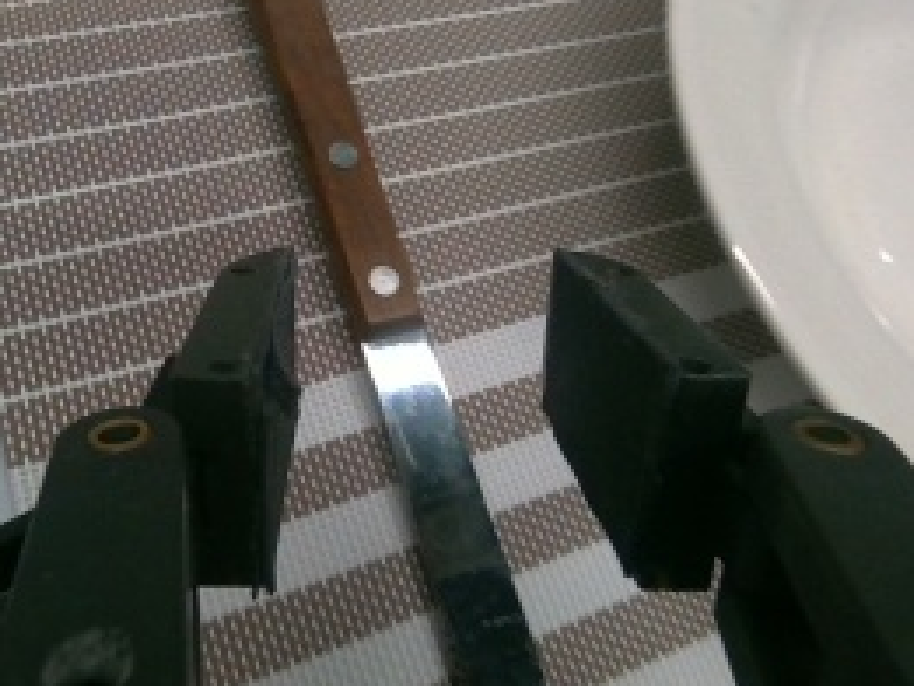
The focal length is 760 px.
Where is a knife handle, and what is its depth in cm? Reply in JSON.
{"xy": [376, 281], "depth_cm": 15.2}
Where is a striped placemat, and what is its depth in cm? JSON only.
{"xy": [127, 183], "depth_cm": 15.7}
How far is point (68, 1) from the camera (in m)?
0.172
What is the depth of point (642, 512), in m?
0.079
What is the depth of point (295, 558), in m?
0.135
